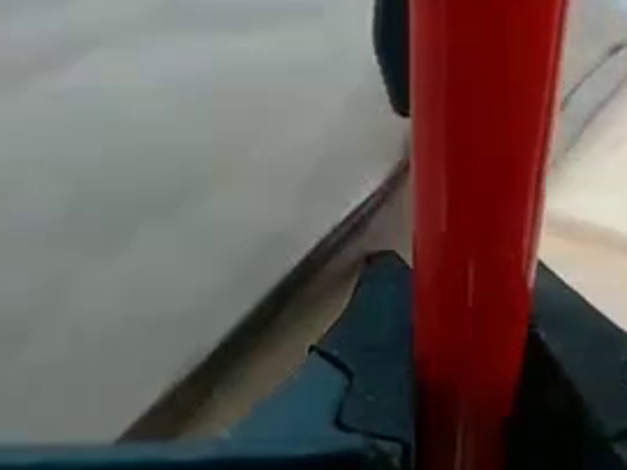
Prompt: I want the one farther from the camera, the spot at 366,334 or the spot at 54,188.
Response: It would be the spot at 54,188.

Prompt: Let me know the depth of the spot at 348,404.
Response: It's about 6.5 cm away.

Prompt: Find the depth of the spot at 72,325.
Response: The depth is 23.5 cm.

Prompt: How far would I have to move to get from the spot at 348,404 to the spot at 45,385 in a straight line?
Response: 18.9 cm or so.

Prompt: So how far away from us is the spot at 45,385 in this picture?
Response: That's 23.3 cm.

